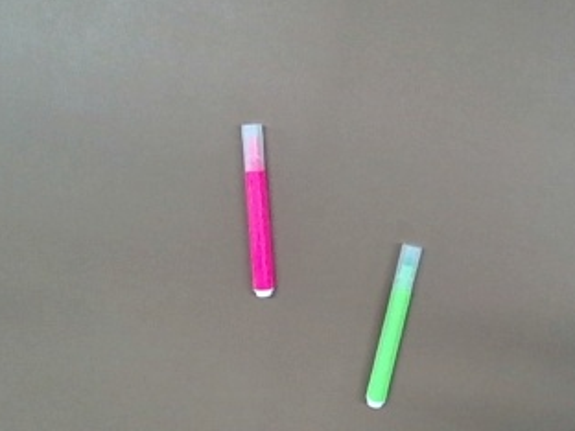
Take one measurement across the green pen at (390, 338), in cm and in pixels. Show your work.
True size ≈ 13.4 cm
Opposite edges: (373, 408), (413, 245)
Size in pixels = √((413 − 373)² + (408 − 245)²) = 168 px
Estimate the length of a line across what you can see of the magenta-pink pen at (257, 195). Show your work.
True size ≈ 13.4 cm
Opposite edges: (252, 123), (265, 298)
Size in pixels = √((265 − 252)² + (298 − 123)²) = 175 px
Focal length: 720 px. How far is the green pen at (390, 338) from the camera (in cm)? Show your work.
Distance = focal length × true size ÷ size in pixels = 720 × 13.4 ÷ 168 = 57.4 cm
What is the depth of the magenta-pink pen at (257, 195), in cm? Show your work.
Distance = focal length × true size ÷ size in pixels = 720 × 13.4 ÷ 175 = 55.1 cm
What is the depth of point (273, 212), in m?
0.553
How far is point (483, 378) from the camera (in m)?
0.570
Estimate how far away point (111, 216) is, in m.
0.553
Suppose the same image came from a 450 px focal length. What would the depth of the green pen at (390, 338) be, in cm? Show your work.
Distance = focal length × true size ÷ size in pixels = 450 × 13.4 ÷ 168 = 35.9 cm
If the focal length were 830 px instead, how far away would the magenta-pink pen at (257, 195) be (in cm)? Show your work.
Distance = focal length × true size ÷ size in pixels = 830 × 13.4 ÷ 175 = 63.6 cm
